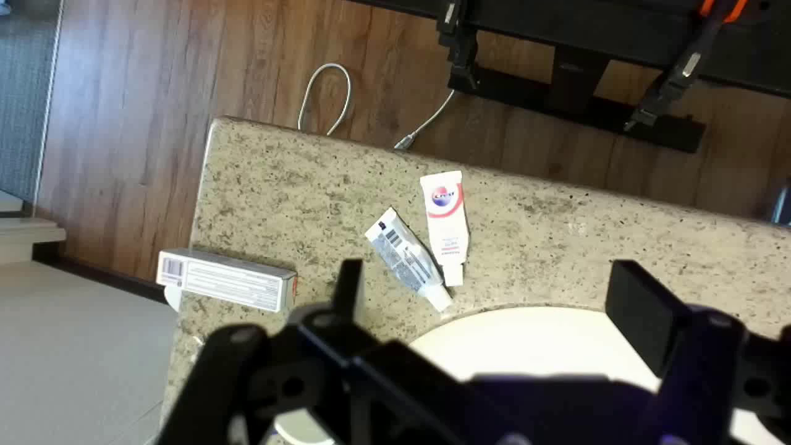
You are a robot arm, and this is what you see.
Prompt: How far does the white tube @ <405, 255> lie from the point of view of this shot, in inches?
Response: 16.4 inches, roughly.

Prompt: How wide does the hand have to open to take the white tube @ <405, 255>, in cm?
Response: Maybe 3.5 centimetres.

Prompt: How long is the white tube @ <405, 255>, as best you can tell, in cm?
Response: It measures roughly 10.1 centimetres.

